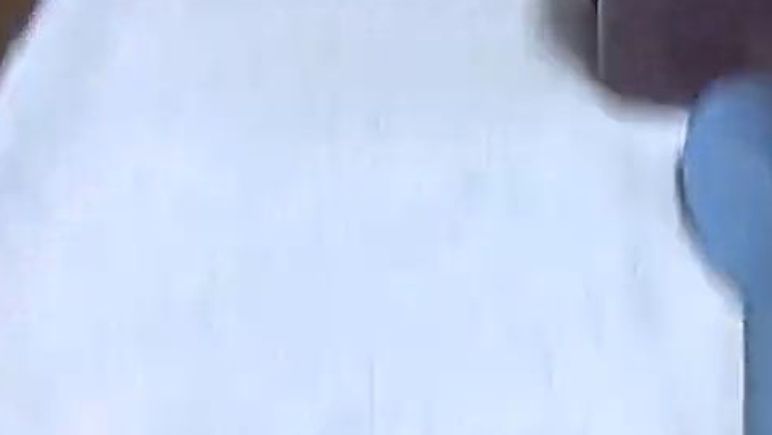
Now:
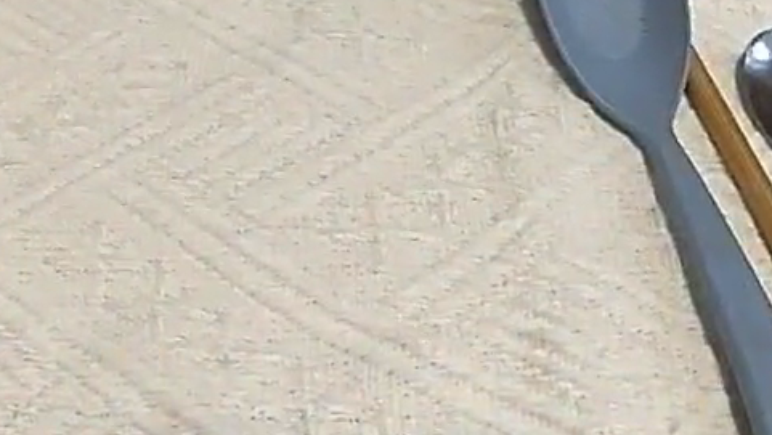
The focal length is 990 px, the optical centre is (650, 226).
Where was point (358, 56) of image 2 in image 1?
[513, 214]
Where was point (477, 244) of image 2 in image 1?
[621, 363]
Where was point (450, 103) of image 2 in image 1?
[591, 252]
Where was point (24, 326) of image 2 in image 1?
[249, 427]
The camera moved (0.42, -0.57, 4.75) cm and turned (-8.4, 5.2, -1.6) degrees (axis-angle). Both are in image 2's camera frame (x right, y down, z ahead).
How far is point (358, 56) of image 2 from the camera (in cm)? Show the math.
Match in image 1: (513, 214)
Lens distortion: too large to triangulate
Estimated depth ≈ 20.6 cm
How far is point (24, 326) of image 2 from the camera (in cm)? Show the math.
Match in image 1: (249, 427)
Lens distortion: too large to triangulate
Estimated depth ≈ 15.1 cm
